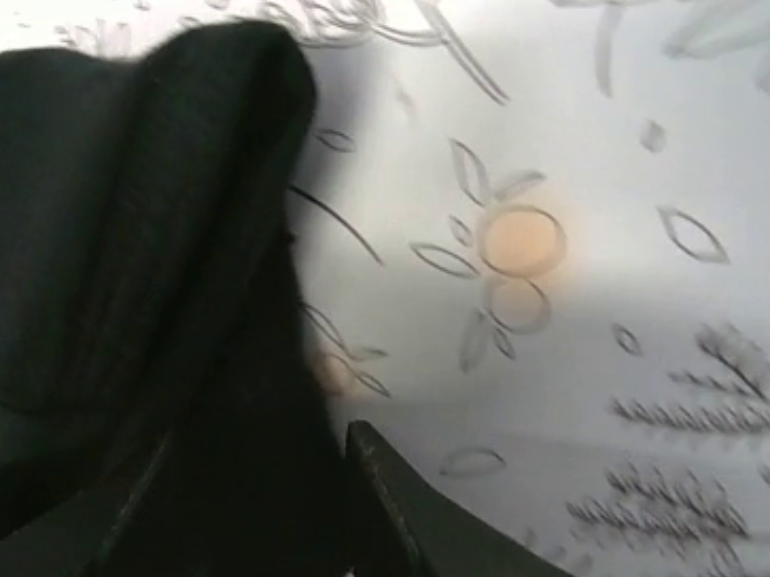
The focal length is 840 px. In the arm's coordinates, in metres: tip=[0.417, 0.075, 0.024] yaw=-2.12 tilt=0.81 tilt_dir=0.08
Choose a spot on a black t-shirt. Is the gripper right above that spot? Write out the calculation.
Black t-shirt: pixel (206, 132)
Spot straight below the gripper: (284, 426)
Offset right in the image ≈ -0.003 m
Offset up in the image ≈ 0.053 m
Image right, in the arm's axes = (cos(yaw), sin(yaw)) = (cos(-2.12), sin(-2.12)) = (-0.522, -0.853)
Image up, in the arm's axes = (-sin(yaw), cos(yaw)) = (0.853, -0.522)
Move = offset right · image right + offset up · image up = -0.003 · (-0.522, -0.853) + 0.053 · (0.853, -0.522) = (0.047, -0.025) m
New position = tip + move = (0.417, 0.075) + (0.047, -0.025) = (0.464, 0.050) m
Distance to move = √(0.047² + (-0.025)²) = 0.053 m
Lined up (within 0.02 m)? 0.053 ≥ 0.02, so no
